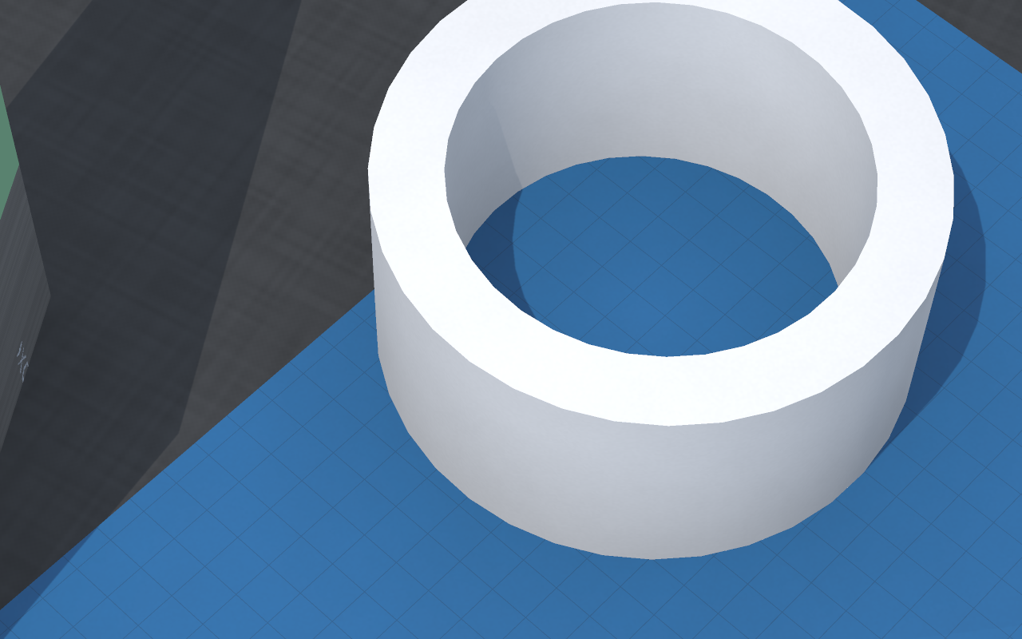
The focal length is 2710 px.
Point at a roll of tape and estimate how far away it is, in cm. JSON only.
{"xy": [643, 418], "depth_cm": 44.7}
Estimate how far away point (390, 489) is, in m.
0.494
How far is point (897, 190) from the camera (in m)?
0.473
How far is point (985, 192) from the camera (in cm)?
53.1
